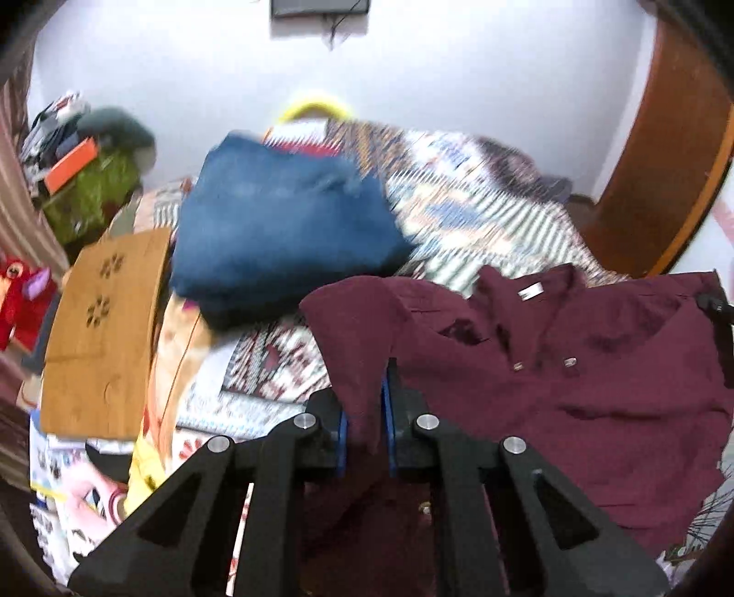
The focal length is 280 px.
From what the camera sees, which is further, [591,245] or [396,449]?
[591,245]

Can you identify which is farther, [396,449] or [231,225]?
[231,225]

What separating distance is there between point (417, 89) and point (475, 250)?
3.743 ft

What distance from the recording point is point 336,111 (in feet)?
3.570

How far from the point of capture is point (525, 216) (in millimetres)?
528

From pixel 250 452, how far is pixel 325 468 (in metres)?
0.023

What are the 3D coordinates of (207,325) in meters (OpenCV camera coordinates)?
(-0.210, 0.036, 0.327)

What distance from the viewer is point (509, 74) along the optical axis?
95.0cm

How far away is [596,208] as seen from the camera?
1580 mm

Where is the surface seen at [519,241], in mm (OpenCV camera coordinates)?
(254, -93, 414)

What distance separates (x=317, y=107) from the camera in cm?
105.8

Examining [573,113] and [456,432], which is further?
[573,113]

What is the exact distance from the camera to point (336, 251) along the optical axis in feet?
0.803

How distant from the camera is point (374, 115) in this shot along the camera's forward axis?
1.150 m

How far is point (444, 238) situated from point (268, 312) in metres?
0.252

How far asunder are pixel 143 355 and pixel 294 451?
472 millimetres

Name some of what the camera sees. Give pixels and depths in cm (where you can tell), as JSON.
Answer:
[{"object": "folded dark blue garment", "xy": [280, 230], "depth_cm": 23.8}, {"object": "dark maroon button-up shirt", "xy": [574, 391]}]

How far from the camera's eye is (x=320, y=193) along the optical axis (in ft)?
0.986
